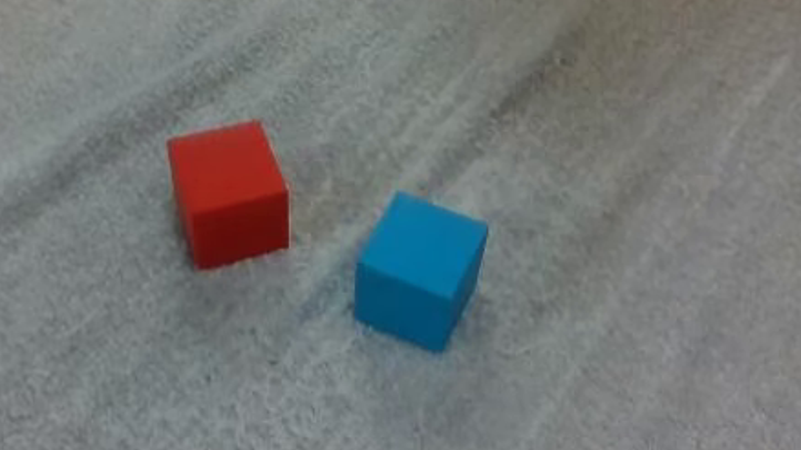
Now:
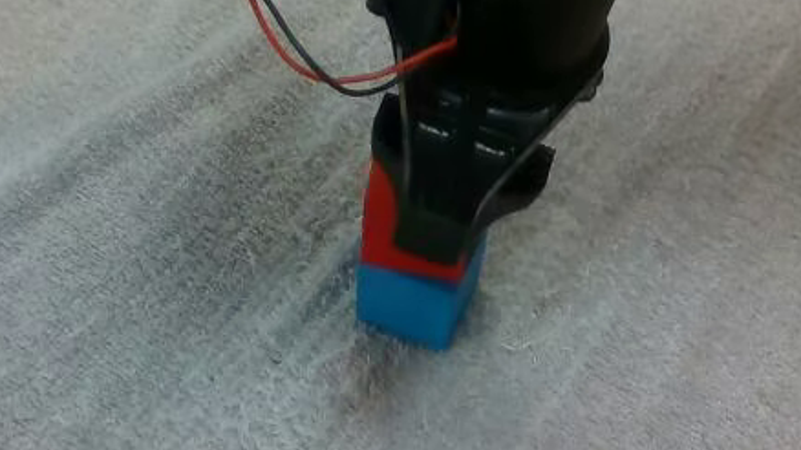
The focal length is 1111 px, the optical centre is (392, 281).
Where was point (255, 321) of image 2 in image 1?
[252, 320]
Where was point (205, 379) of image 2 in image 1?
[202, 379]
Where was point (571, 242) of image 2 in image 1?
[569, 246]
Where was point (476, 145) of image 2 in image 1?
moved
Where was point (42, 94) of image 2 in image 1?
[42, 91]
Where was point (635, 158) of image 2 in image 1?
[634, 163]
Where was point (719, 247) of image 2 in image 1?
[717, 254]
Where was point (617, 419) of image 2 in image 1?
[613, 424]
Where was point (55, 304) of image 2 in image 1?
[52, 302]
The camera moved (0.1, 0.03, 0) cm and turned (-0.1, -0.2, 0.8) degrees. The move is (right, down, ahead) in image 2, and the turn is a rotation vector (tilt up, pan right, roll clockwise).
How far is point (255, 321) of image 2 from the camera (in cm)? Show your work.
Same point in image 1: (252, 320)
Lens distortion: small
Without the rotation = (252, 320) rotated by (0.1, 0.2, -0.8) degrees = (256, 320)
Disparity in x = 256 − 255 = 1 px, too small to triangulate
Depth ≈ 46.2 cm
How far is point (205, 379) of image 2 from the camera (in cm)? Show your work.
Same point in image 1: (202, 379)
Lens distortion: small
Without the rotation = (202, 379) rotated by (0.1, 0.2, -0.8) degrees = (207, 380)
Disparity in x = 207 − 205 = 2 px, too small to triangulate
Depth ≈ 44.4 cm
